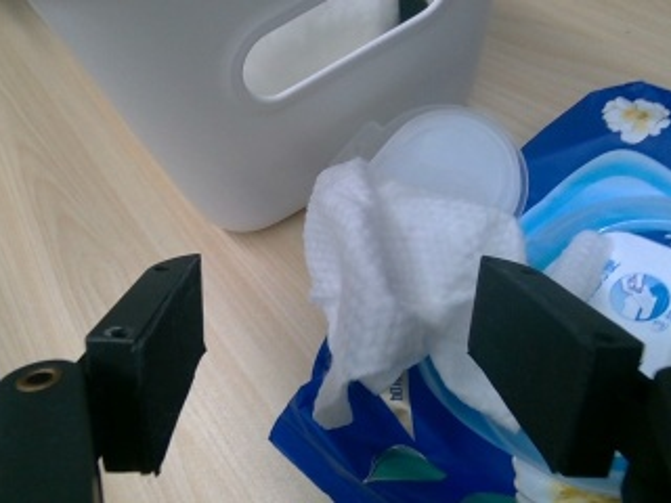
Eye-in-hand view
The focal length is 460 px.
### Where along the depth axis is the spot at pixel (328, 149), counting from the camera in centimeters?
20.5 centimetres

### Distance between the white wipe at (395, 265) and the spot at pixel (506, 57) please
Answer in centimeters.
19.4 centimetres

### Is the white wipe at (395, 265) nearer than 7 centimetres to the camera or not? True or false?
false

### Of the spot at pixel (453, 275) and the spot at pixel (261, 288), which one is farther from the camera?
the spot at pixel (261, 288)

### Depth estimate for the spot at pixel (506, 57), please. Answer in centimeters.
27.6 centimetres

